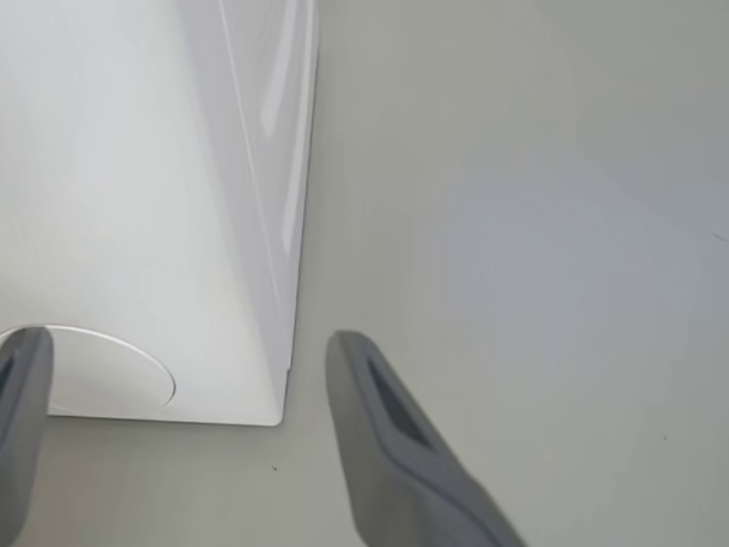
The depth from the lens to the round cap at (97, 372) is 354 mm.
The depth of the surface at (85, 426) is 429 mm.
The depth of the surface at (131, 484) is 407 mm.
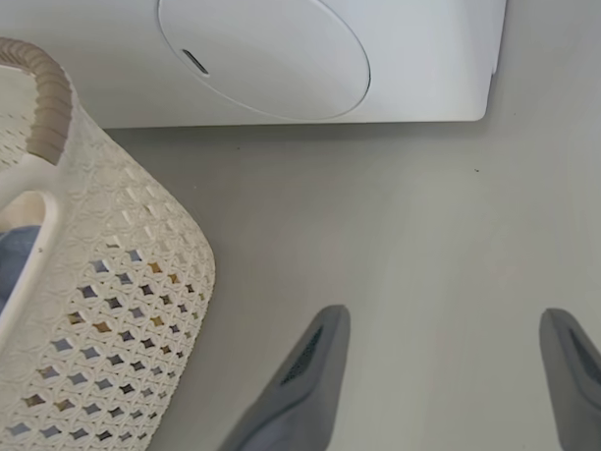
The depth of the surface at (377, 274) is 266 mm.
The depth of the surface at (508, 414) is 203 mm.
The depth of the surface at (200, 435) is 276 mm.
